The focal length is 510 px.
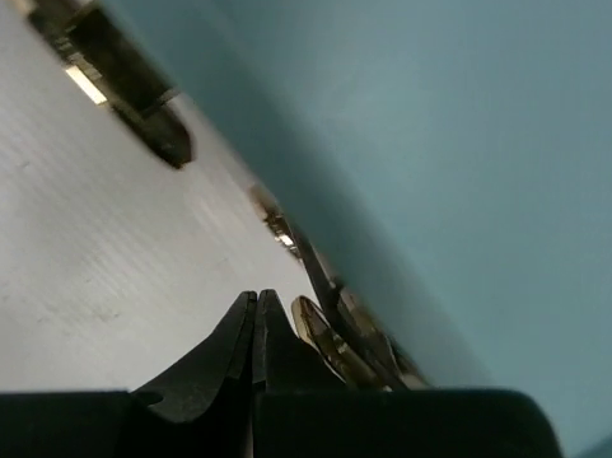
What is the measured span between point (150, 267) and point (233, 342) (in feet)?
0.44

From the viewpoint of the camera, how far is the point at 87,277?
219mm

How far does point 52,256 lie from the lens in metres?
0.21

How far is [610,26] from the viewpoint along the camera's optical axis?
0.684ft

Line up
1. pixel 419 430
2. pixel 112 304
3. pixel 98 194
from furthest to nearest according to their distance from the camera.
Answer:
pixel 112 304 → pixel 98 194 → pixel 419 430

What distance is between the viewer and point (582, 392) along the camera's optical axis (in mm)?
298

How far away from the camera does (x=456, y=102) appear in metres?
0.21

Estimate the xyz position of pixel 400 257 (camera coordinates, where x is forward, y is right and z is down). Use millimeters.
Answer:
(237, 43, 13)

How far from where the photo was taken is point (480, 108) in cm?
21.3

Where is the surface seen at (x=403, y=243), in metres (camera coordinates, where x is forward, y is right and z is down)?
(0.233, 0.045, 0.007)

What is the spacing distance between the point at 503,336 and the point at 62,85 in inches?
9.44

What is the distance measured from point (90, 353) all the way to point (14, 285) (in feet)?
0.16

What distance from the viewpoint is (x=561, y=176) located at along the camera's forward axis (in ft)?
0.77

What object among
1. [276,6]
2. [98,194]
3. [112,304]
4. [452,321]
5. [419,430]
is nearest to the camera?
[419,430]

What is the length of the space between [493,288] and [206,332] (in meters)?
0.14

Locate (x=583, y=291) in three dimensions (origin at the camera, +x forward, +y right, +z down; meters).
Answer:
(0.265, 0.143, 0.033)

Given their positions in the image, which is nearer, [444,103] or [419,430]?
[419,430]

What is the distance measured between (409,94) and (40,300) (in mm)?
183

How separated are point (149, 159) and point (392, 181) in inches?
4.04

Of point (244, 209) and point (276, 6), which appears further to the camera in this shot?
point (244, 209)

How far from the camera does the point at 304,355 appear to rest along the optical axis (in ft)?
0.31

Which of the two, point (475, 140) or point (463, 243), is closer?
point (475, 140)

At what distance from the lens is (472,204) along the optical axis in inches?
9.11
